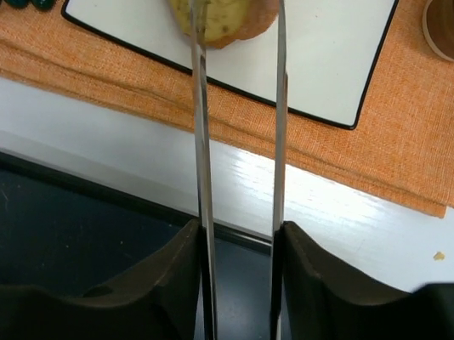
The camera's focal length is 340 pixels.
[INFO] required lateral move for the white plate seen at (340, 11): right
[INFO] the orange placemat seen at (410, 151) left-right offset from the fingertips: right 133 mm
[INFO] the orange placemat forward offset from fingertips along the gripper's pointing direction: 108 mm
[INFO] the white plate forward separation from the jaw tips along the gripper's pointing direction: 173 mm
